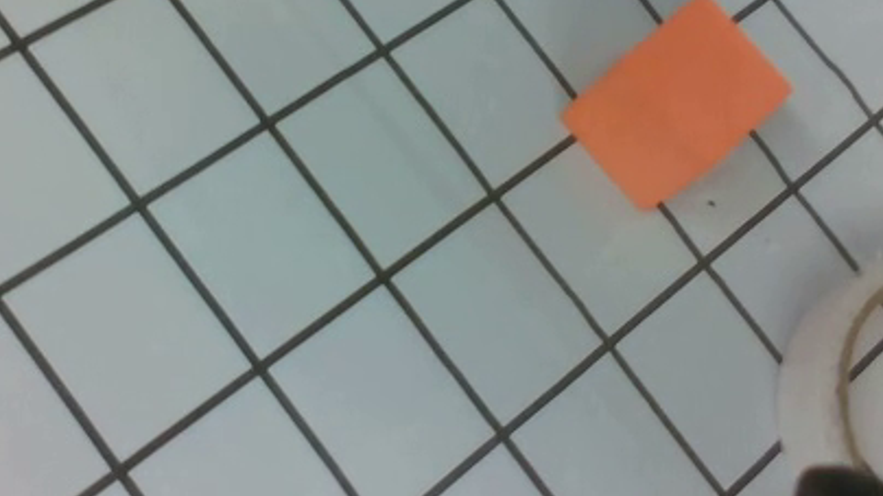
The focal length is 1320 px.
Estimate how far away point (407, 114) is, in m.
0.344
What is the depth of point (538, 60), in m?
0.363
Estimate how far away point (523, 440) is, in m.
0.323
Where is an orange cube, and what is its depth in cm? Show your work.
Pixel: (696, 88)
Endpoints: (603, 169), (749, 41)
Apparent size = √((749 − 603)² + (169 − 41)²) = 194 px
Actual size ≈ 4.9 cm
Depth = focal length × actual size ÷ apparent size = 1320 × 4.9 ÷ 194 = 33.3 cm
